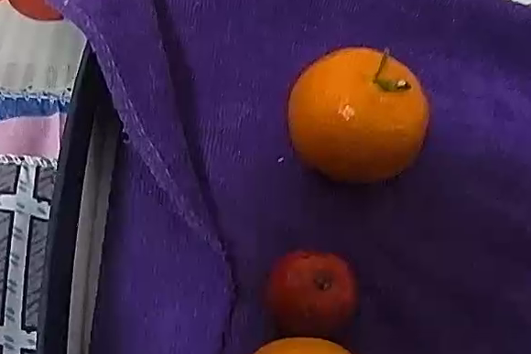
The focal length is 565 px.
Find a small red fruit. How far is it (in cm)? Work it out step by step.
Pixel: (311, 293)
Opposite edges: (266, 294), (356, 294)
Span in pixels = 356 - 266 = 90 px
Physical span ≈ 2.3 cm
Distance from the camera = focal length * physical span / span in pixels = 565 * 2.3 / 90 = 14.4 cm
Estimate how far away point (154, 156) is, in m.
0.147
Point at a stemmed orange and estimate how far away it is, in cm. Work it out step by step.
Pixel: (357, 114)
Opposite edges: (287, 111), (429, 118)
Span in pixels = sqrt((429 - 287)^2 + (118 - 111)^2) = 142 px
Physical span ≈ 4.2 cm
Distance from the camera = focal length * physical span / span in pixels = 565 * 4.2 / 142 = 16.7 cm
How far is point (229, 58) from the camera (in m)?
0.185
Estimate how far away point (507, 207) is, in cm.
19.8
